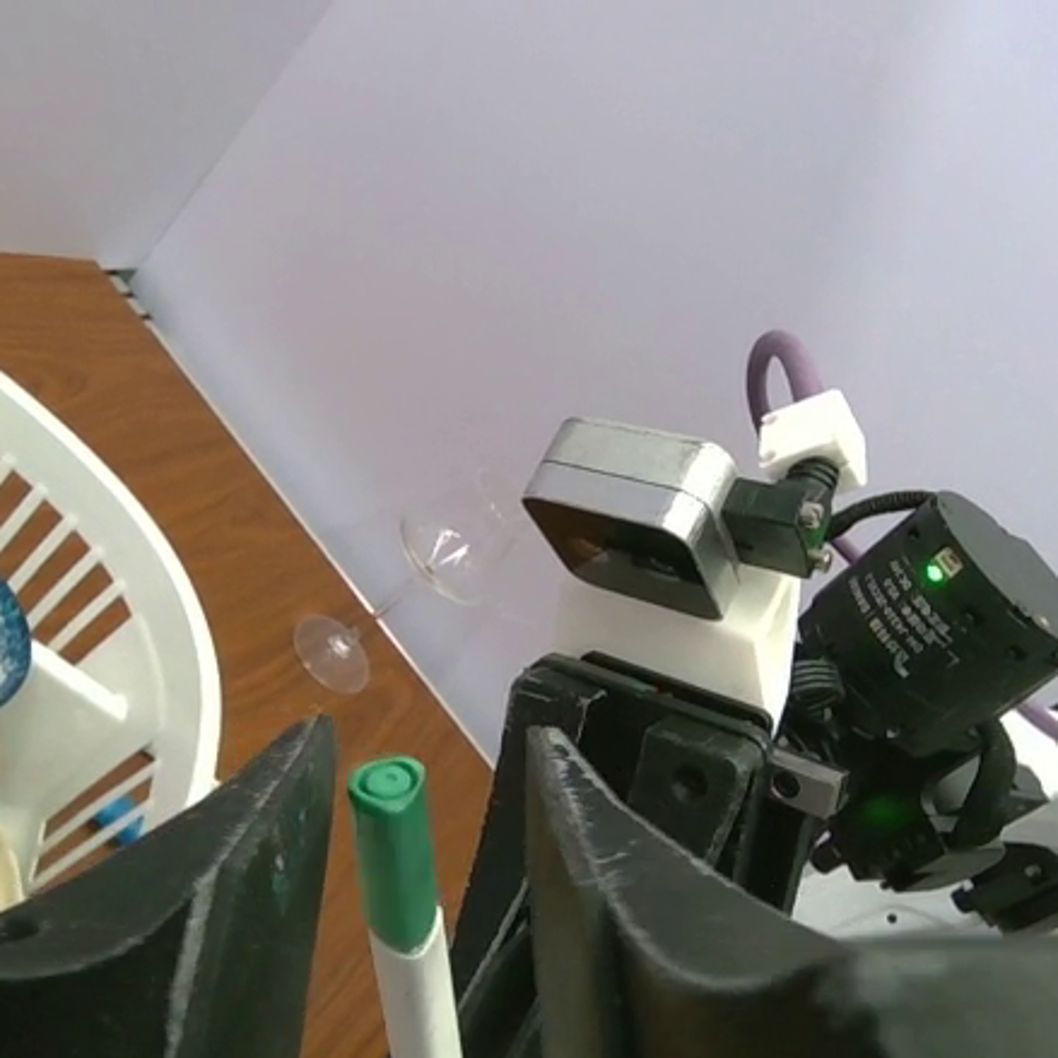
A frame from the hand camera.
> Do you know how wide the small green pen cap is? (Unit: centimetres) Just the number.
1.1
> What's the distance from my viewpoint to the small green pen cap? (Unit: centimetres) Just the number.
14.4
